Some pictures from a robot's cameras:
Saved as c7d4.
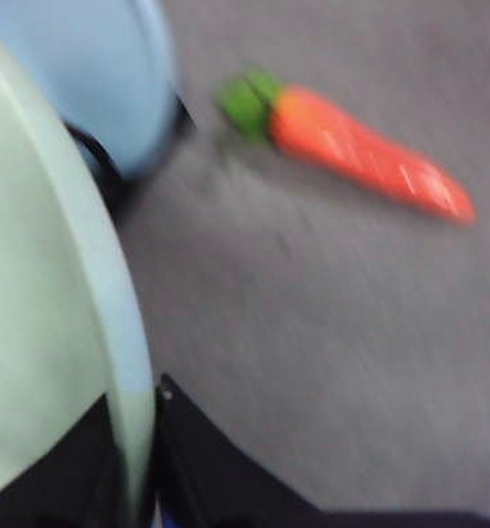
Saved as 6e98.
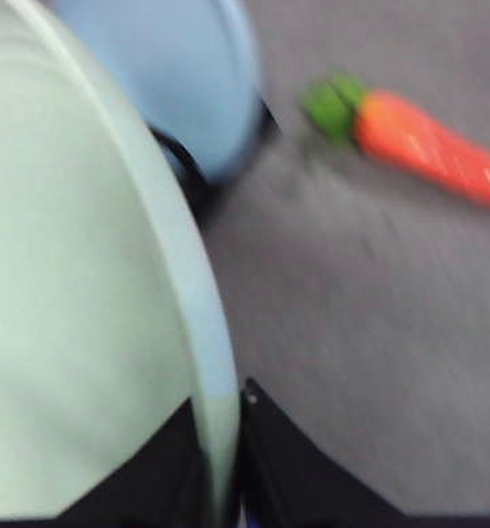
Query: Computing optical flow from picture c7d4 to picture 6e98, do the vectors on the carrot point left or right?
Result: right
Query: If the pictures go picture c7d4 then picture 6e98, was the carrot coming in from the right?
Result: no
